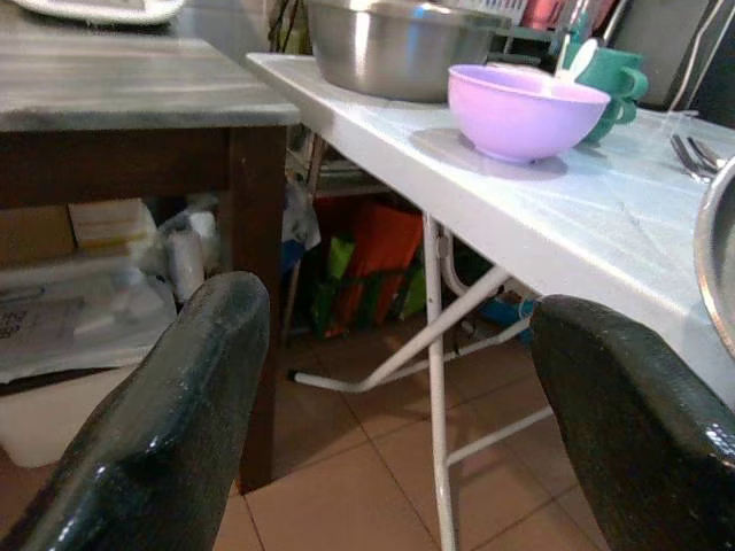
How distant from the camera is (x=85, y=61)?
1.659 ft

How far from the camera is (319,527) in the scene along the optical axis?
0.84m

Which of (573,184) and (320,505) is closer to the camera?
(573,184)

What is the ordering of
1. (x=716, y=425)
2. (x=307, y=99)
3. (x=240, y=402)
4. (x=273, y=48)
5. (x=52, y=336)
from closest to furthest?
(x=716, y=425) → (x=240, y=402) → (x=307, y=99) → (x=52, y=336) → (x=273, y=48)

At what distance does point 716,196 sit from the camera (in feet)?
0.67

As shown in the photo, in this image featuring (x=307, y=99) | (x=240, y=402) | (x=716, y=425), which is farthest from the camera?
(x=307, y=99)

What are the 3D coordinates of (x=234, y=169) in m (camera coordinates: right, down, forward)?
(-0.144, -0.110, 0.490)

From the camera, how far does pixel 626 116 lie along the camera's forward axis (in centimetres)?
48.7

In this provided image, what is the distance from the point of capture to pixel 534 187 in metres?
0.38

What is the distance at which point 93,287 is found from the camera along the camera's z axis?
875 millimetres

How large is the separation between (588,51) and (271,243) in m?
0.41

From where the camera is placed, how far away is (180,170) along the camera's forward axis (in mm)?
467

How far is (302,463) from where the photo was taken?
3.063ft

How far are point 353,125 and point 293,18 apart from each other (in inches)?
22.72

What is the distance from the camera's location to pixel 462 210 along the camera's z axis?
367 millimetres

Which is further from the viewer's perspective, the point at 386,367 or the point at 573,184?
the point at 386,367

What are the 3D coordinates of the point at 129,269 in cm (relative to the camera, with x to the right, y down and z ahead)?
(-48.4, -1.0, 92.9)

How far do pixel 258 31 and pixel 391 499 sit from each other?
1045mm

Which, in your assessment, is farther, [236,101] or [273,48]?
[273,48]

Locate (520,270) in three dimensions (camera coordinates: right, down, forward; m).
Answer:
(0.103, -0.003, 0.325)

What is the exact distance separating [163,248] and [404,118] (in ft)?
2.11

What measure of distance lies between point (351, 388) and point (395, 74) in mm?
637

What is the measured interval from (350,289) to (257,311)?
102.7 centimetres
